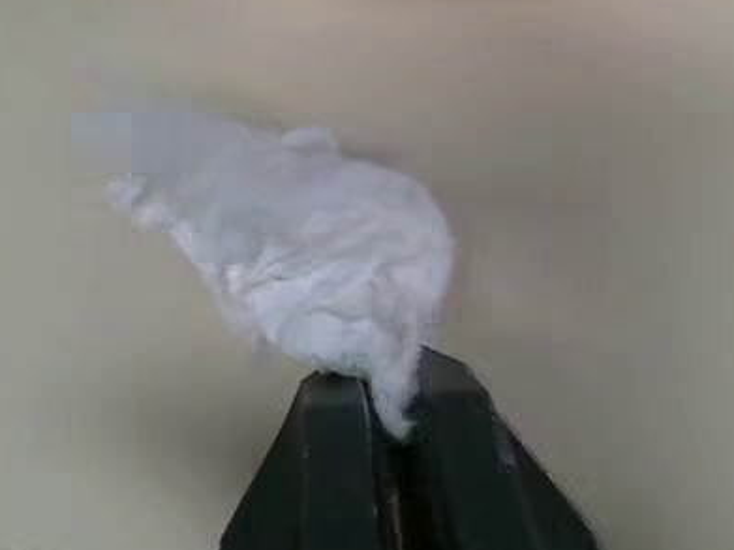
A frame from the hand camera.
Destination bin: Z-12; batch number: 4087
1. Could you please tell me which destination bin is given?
Bin Z-12
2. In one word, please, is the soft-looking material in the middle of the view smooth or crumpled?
Crumpled
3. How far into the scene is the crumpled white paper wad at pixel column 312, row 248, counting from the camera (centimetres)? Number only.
9.4
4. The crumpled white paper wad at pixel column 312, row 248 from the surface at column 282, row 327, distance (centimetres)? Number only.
1.1
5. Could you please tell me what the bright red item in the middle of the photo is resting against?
The item in the middle is white rather than red, and its lower end is between two dark jaws.
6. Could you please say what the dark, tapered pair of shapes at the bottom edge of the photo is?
They are the jaws of the gripper.
